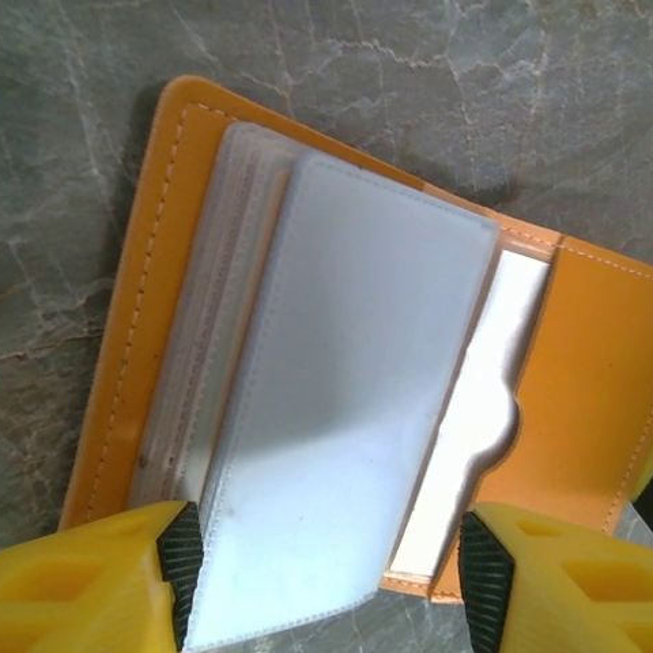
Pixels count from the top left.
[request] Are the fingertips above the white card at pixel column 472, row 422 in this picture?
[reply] No.
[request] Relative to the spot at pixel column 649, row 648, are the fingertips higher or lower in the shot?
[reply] The fingertips are higher in the shot.
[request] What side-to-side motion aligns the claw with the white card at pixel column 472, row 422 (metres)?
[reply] The lateral move that lines the hand up with the white card at pixel column 472, row 422 is 0.035m to the right.
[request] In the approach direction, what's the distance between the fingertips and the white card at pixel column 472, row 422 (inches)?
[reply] Looking down the gripper's axis, the fingertips are behind the white card at pixel column 472, row 422 by 1.6in.
